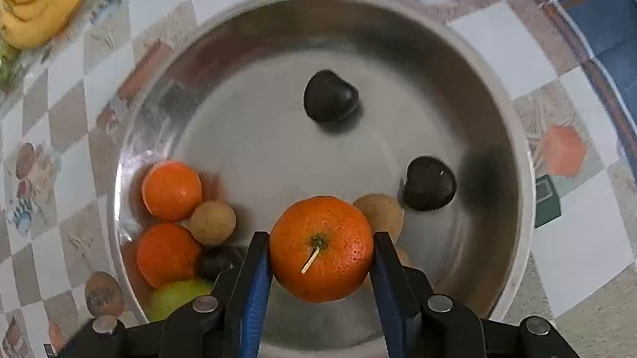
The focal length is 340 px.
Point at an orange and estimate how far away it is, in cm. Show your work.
Location: (323, 225)
Edge pixels: (321, 195), (321, 302)
Size in the image = 302 - 195 = 107 px
Physical size ~ 3.7 cm
Depth = focal length * physical size / size in the image = 340 * 3.7 / 107 = 11.8 cm
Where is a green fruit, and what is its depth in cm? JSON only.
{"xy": [166, 299], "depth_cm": 16.0}
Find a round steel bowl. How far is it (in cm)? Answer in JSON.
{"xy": [223, 109], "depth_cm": 20.8}
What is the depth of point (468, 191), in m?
0.160
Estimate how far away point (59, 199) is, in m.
0.242
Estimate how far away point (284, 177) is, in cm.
19.1
